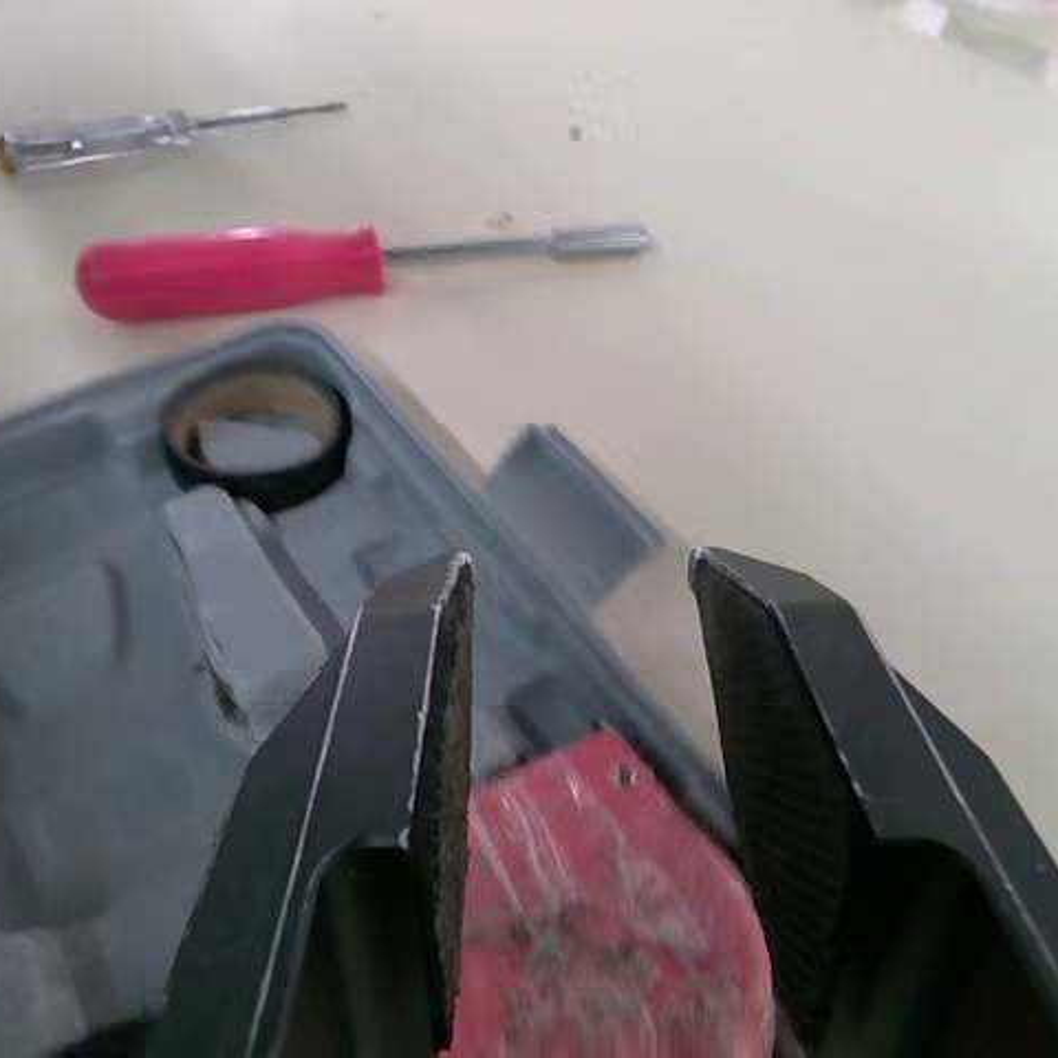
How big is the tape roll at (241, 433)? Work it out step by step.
Actual span ≈ 4.3 cm
Endpoints: (166, 419), (346, 454)
Apparent span = sqrt((346 - 166)^2 + (454 - 419)^2) = 183 px
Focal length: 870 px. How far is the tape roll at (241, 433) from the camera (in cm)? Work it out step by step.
Distance = focal length * actual span / apparent span = 870 * 4.3 / 183 = 20.4 cm
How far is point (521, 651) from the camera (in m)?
0.16
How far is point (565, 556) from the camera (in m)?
0.18
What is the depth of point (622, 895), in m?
0.13
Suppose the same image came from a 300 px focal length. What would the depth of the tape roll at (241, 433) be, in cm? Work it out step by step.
Distance = focal length * actual span / apparent span = 300 * 4.3 / 183 = 7.0 cm
